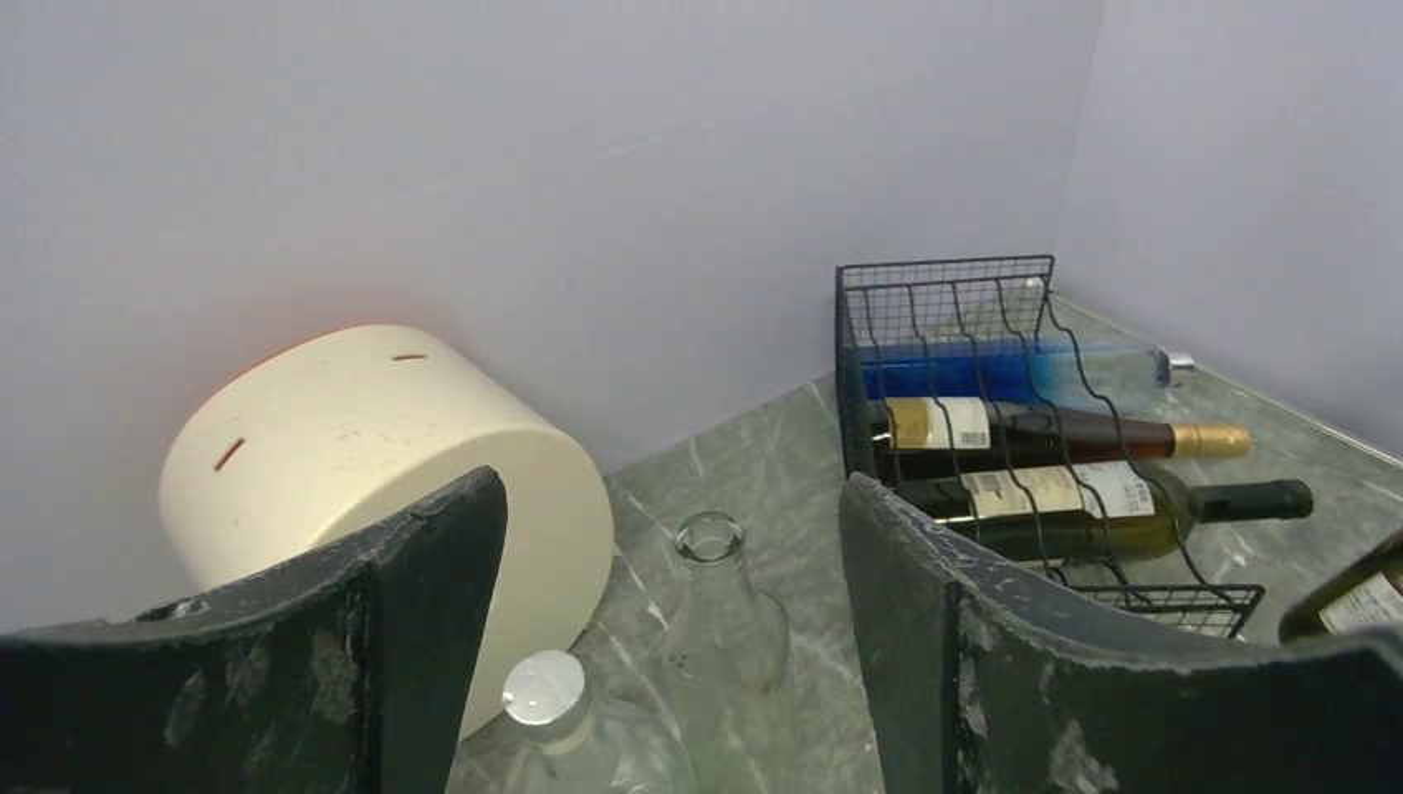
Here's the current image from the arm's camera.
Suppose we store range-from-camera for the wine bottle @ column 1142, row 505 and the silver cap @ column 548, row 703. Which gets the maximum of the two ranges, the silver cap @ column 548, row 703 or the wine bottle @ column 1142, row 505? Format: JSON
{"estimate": "the wine bottle"}
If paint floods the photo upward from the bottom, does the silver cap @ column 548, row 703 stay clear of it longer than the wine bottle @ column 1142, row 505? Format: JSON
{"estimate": "no"}
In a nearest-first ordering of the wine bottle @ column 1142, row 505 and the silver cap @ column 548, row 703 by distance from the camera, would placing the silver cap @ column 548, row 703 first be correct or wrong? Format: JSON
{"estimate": "correct"}
